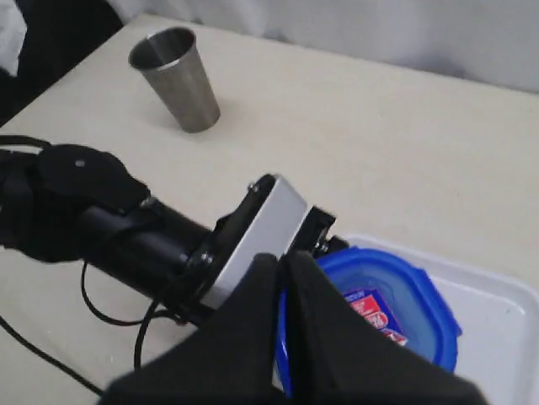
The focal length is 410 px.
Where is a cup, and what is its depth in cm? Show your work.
Pixel: (178, 78)
Endpoints: (157, 33), (189, 132)
Span in pixels = √((189 - 157)² + (132 - 33)²) = 104 px
Actual span ≈ 13.5 cm
Depth = focal length × actual span / span in pixels = 410 × 13.5 / 104 = 53.2 cm
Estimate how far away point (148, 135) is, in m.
0.618
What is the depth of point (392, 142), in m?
0.501
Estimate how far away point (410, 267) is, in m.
0.223
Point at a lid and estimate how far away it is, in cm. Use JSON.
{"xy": [403, 295], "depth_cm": 21.4}
